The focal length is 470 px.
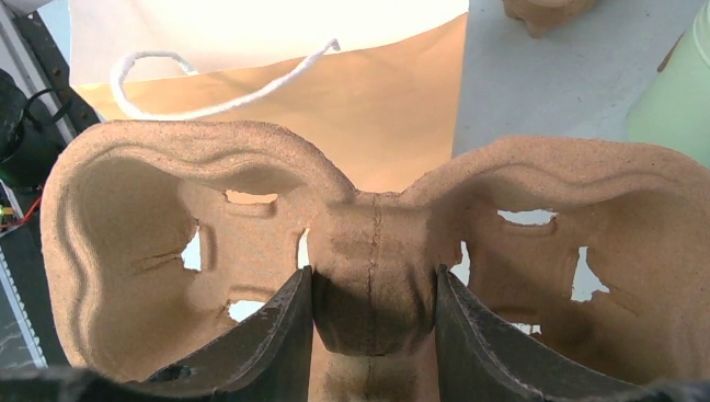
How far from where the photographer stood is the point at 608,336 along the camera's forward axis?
15.7 cm

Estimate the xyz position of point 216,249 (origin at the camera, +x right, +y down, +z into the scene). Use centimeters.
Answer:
(-5.3, 1.9, 18.5)

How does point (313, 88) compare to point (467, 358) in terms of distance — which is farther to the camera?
point (313, 88)

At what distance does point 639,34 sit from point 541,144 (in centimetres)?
55.0

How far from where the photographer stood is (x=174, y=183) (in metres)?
0.172

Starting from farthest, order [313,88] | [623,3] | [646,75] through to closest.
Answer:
[623,3] → [646,75] → [313,88]

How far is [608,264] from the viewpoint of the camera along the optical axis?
157 millimetres

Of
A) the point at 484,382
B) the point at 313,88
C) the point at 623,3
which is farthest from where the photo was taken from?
the point at 623,3

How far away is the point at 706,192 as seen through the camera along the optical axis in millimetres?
122

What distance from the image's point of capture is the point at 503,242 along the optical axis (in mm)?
164

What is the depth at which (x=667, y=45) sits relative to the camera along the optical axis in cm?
54.4

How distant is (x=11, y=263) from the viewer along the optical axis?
513 millimetres

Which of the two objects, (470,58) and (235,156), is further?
(470,58)

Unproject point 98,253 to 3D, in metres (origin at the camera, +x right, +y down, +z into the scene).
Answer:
(-0.083, 0.017, 0.157)

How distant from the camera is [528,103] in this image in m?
0.531

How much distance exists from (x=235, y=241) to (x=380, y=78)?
131 mm

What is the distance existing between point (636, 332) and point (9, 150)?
55.7cm

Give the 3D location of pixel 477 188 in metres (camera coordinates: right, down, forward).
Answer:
(0.037, -0.004, 0.140)

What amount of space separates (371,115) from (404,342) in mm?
183

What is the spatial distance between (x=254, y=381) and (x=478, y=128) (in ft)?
1.618

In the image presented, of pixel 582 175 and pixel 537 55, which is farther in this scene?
pixel 537 55

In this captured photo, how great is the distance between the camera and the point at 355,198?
0.135m

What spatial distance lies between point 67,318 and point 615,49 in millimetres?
603
